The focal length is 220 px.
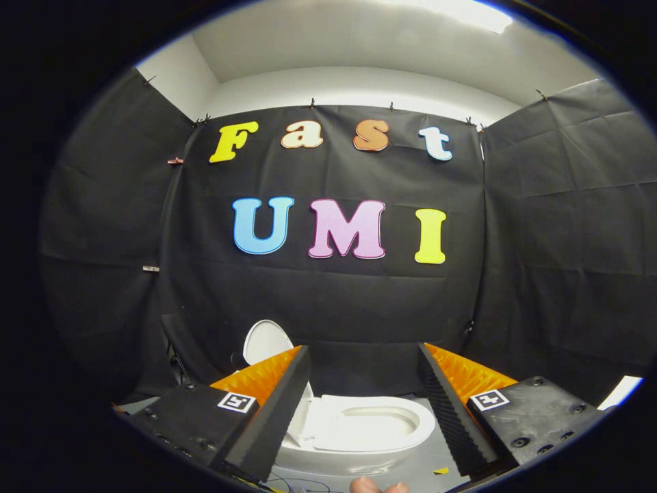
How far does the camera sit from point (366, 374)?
927 millimetres

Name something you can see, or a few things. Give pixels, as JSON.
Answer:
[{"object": "seat ring", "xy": [371, 426]}, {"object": "thin cable", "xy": [314, 482]}]

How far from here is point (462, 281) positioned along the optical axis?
97.6 cm

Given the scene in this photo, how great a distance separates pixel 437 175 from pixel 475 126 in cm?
70.9

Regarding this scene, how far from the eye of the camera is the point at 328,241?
1.02 m

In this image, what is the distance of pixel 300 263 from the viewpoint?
1.01 metres

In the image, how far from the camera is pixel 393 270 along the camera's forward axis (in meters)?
0.99

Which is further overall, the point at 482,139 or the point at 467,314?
the point at 482,139

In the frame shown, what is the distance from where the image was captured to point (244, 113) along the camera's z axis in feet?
3.88

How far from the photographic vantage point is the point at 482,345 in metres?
0.87

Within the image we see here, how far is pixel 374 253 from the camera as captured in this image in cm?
100.5

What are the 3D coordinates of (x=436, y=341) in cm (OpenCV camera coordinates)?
(52.7, 55.2, 94.1)

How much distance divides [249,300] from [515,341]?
1.28 meters

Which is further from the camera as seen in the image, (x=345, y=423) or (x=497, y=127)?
(x=497, y=127)

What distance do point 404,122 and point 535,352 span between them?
5.202 ft

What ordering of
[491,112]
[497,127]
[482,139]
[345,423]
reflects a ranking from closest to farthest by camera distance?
[345,423] → [497,127] → [482,139] → [491,112]

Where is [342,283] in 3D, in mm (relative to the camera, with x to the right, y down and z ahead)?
(60, 187, 990)

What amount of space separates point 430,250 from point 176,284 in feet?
4.39
